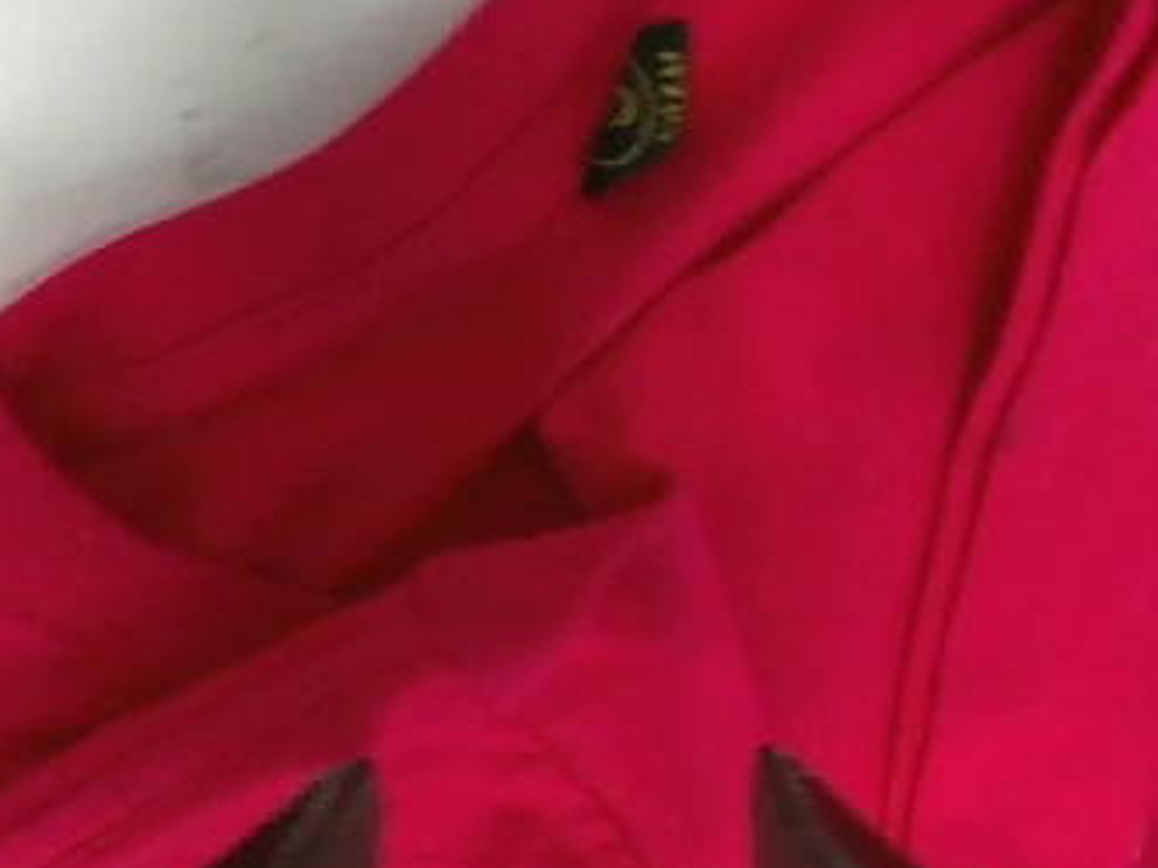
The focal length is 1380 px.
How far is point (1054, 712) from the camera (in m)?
0.23
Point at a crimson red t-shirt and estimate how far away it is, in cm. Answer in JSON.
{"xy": [1100, 411], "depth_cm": 20.2}
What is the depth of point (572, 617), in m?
0.16
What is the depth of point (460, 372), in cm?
16.5
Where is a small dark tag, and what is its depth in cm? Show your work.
Location: (641, 124)
Edge pixels: (618, 184), (683, 22)
Size in pixels = √((683 − 618)² + (184 − 22)²) = 175 px
Actual size ≈ 1.9 cm
Distance from the camera = focal length × actual size / size in pixels = 1380 × 1.9 / 175 = 15.0 cm
